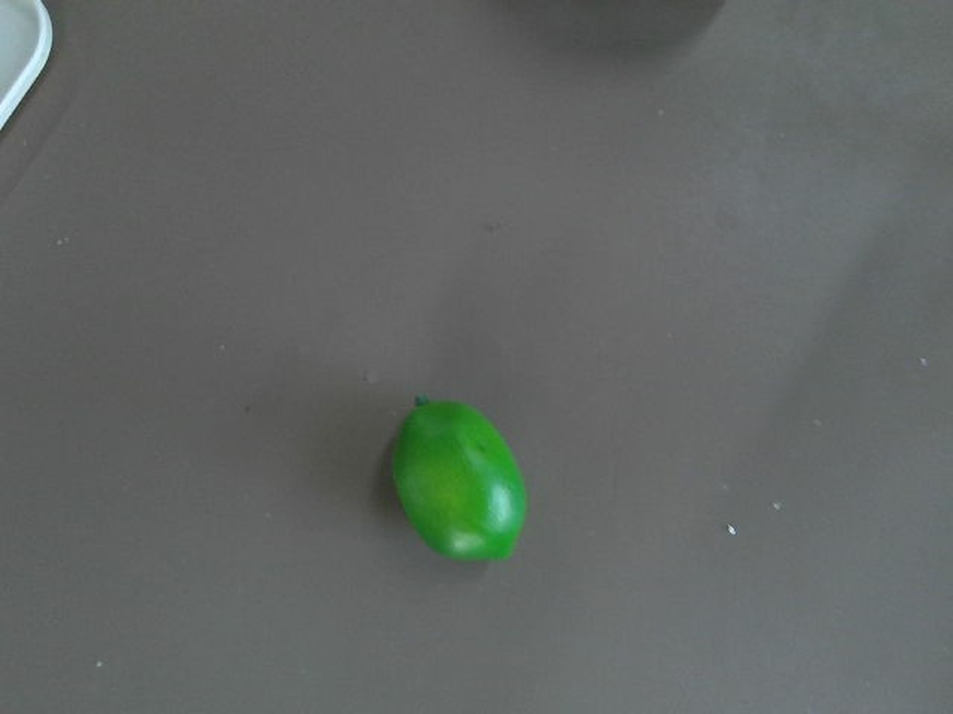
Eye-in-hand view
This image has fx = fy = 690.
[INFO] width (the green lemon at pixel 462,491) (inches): 2
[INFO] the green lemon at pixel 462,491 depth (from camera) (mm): 275
